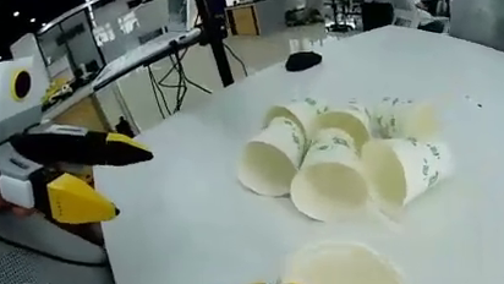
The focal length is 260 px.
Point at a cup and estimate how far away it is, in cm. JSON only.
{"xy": [270, 158], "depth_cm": 26.6}
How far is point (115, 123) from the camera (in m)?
2.01
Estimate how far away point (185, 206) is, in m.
0.31
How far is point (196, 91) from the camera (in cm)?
287.4
